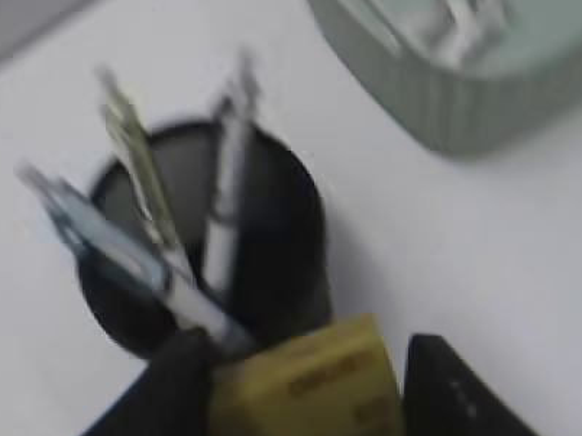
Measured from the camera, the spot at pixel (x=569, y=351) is 12.3 inches away.
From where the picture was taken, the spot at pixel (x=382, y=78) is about 12.6 inches away.
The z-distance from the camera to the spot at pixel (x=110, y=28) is 15.7 inches.
